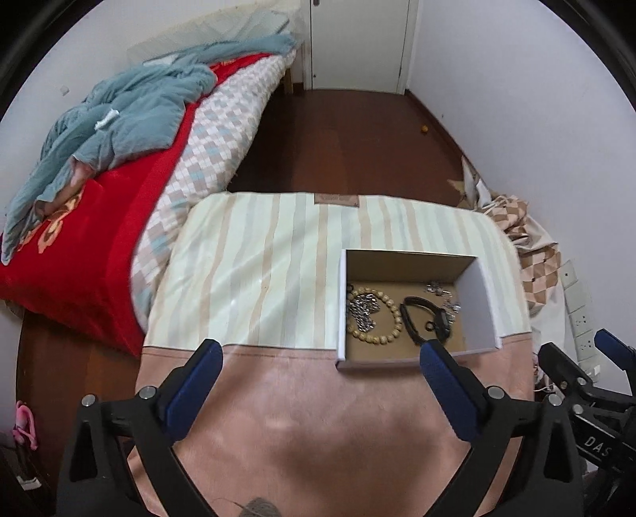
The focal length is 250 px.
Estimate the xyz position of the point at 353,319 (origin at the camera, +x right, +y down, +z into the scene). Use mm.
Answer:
(41, 60, 294)

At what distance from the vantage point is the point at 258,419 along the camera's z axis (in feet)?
0.77

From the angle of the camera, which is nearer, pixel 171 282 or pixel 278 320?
pixel 278 320

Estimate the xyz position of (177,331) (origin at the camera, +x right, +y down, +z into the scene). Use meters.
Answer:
(-0.191, 0.082, 0.280)

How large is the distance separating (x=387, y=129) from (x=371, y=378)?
1.57 metres

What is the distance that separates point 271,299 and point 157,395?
23.3 centimetres

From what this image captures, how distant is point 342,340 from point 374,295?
10.8 centimetres

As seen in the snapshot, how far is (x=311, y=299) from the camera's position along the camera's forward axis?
306 millimetres

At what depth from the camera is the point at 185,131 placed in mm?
474

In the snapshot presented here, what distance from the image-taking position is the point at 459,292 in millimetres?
300

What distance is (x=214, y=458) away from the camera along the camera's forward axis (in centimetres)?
20.4

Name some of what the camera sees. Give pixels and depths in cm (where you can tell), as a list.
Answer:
- bed (119, 191): 35.1 cm
- striped cloth (278, 259): 33.4 cm
- open box (483, 294): 24.3 cm
- red blanket (80, 247)

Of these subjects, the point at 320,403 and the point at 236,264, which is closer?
the point at 320,403

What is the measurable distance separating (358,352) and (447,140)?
1.60 meters

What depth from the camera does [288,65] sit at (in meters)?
1.10

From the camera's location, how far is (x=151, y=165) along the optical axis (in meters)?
0.39

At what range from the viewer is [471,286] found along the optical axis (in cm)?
27.2

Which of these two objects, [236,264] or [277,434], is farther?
[236,264]
